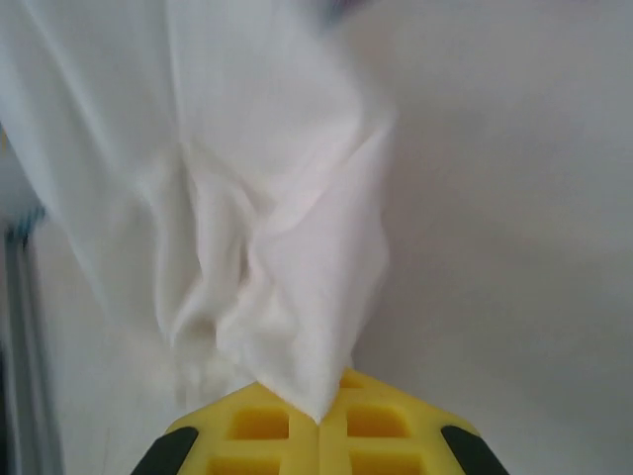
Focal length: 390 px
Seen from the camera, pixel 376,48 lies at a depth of 50.3 centimetres.
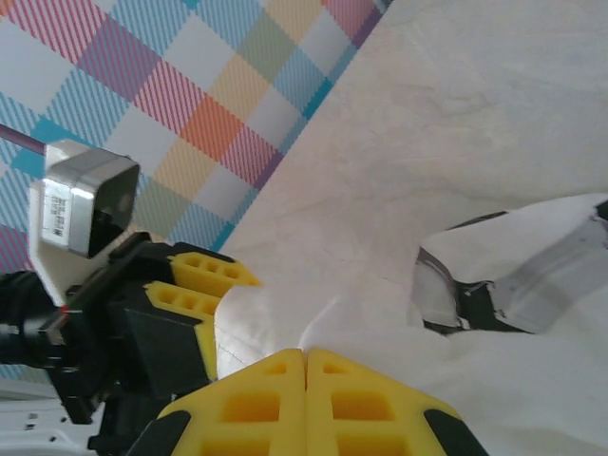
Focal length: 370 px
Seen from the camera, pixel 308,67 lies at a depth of 71.4 centimetres.
